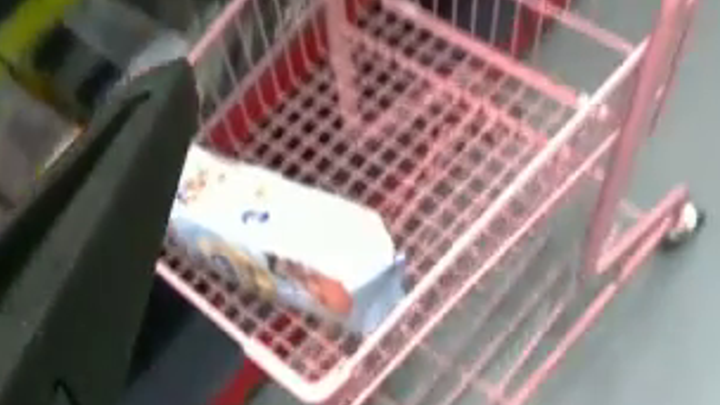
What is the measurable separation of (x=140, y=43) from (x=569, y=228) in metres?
0.775

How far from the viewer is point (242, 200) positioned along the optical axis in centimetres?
69.7

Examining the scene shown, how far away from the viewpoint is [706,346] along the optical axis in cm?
120.5

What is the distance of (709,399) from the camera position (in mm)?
1176

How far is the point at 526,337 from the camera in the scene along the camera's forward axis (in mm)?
1283

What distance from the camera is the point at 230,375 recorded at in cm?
129.4

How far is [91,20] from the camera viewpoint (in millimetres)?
961

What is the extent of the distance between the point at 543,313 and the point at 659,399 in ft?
0.719

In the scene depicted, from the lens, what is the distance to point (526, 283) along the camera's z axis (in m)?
1.327

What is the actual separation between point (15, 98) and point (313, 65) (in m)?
0.374

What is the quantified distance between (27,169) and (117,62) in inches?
6.83

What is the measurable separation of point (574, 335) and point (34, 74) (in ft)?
2.747

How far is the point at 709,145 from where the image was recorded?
133.0 cm

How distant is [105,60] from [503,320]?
2.457ft

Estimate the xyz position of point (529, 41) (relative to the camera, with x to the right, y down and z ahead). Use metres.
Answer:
(0.334, -0.319, 1.507)

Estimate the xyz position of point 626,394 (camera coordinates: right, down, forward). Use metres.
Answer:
(0.409, 0.293, 1.207)

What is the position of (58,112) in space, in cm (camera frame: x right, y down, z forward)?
(-35.9, -11.0, 95.8)

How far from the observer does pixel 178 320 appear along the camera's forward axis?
4.332ft
